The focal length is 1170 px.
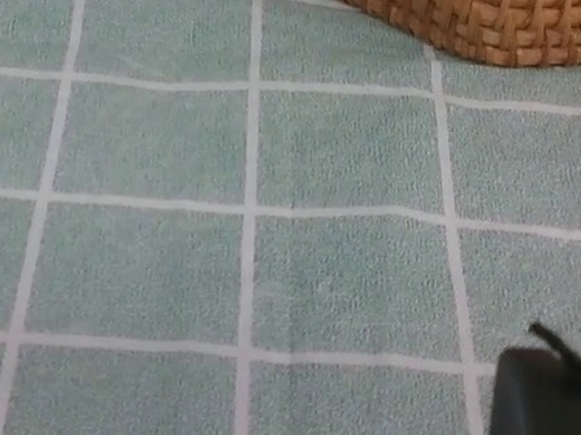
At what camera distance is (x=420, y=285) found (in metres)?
0.26

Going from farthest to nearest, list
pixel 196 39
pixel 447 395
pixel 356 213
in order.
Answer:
pixel 196 39
pixel 356 213
pixel 447 395

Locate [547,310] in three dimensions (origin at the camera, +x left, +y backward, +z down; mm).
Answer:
(-56, -263, 20)

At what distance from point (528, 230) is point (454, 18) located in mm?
62

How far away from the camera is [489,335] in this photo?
25.7 cm

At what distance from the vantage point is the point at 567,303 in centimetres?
26.6

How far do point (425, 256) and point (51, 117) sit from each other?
9.6 centimetres

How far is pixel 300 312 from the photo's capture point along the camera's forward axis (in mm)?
255

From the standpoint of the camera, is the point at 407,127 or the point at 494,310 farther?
the point at 407,127

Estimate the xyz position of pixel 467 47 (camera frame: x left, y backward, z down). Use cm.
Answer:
(-4.6, -30.9, -4.5)

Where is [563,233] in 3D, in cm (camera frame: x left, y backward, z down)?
(-6.3, -27.9, 0.3)

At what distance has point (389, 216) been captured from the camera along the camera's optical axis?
276mm

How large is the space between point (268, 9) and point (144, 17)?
0.03 metres

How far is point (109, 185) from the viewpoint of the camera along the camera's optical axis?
272 mm

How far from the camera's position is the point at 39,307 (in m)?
0.25

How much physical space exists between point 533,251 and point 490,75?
2.32 inches

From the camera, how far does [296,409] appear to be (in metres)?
0.24

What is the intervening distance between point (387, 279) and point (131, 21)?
103 mm

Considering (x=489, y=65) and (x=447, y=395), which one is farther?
(x=489, y=65)

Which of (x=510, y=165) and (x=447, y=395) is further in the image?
(x=510, y=165)

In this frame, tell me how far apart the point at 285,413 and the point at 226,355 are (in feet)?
0.06

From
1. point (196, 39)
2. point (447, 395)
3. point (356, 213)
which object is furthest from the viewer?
point (196, 39)

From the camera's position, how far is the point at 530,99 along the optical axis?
308mm
